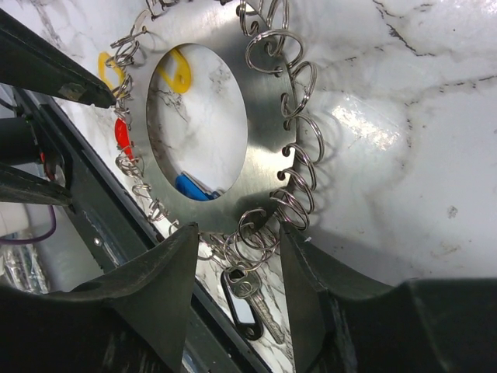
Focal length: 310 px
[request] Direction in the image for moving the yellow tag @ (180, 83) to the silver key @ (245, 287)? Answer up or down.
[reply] down
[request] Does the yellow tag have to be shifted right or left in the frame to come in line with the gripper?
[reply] right
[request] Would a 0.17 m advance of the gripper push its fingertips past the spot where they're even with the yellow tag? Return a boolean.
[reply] true
